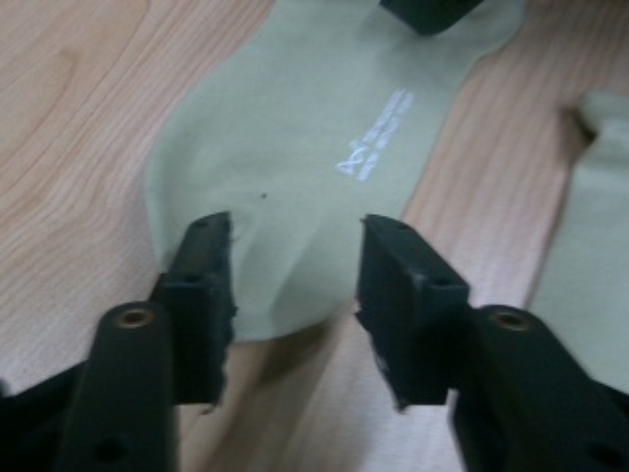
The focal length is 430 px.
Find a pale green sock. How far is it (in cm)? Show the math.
Pixel: (295, 142)
Edge pixels: (216, 68), (412, 189)
Size in pixels = sqrt((412 - 216)^2 + (189 - 68)^2) = 230 px
Physical size: about 8.2 cm
Depth = focal length * physical size / size in pixels = 430 * 8.2 / 230 = 15.3 cm
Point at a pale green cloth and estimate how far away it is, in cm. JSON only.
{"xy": [602, 299], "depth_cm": 12.6}
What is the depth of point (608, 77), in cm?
16.3
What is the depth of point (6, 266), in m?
0.12
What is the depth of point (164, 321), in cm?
6.9
